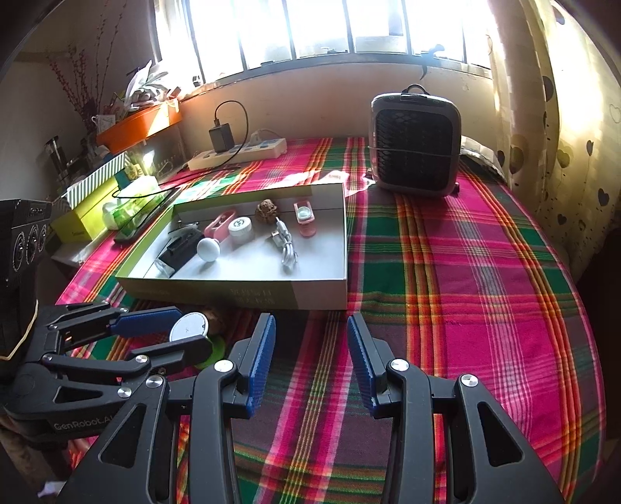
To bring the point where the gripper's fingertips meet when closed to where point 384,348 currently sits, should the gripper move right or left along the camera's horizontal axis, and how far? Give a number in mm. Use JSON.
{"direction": "right", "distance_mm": 30}

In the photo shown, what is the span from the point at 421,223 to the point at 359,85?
416 mm

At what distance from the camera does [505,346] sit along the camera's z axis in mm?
128

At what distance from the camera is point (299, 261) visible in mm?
227

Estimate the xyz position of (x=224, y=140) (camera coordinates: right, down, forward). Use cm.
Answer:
(-19.9, -28.3, 49.1)

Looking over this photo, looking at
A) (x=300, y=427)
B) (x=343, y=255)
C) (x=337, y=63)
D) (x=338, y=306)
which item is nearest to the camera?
(x=300, y=427)

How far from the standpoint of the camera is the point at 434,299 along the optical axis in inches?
6.86

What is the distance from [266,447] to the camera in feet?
0.369

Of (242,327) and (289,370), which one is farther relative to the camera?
(242,327)

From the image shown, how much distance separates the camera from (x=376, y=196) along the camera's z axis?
0.300 m

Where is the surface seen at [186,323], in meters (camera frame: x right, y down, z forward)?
(-0.089, 0.046, 0.153)

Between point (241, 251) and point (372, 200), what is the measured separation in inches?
6.80

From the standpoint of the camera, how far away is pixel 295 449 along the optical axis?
111mm

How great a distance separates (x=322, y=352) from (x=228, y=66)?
0.712 metres

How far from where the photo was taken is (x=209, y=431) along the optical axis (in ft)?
0.157

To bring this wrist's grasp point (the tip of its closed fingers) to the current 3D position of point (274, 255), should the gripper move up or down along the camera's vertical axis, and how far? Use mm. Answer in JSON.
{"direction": "up", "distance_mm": 41}

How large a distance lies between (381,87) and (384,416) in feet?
1.961

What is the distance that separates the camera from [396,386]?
0.071 metres

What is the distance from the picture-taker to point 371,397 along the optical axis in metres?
0.069

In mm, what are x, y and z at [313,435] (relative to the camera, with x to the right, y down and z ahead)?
(3, 107, 117)

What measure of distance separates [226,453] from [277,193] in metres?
0.266

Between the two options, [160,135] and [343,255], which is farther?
[160,135]

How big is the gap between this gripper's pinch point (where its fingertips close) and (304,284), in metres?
0.040

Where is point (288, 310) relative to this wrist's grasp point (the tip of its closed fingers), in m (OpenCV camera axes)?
(-0.017, 0.004, 0.061)

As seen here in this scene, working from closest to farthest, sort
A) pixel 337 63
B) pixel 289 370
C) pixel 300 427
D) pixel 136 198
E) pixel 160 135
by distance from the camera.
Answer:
pixel 300 427 → pixel 289 370 → pixel 136 198 → pixel 337 63 → pixel 160 135

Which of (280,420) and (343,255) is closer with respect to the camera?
(280,420)

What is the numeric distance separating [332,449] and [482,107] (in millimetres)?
674
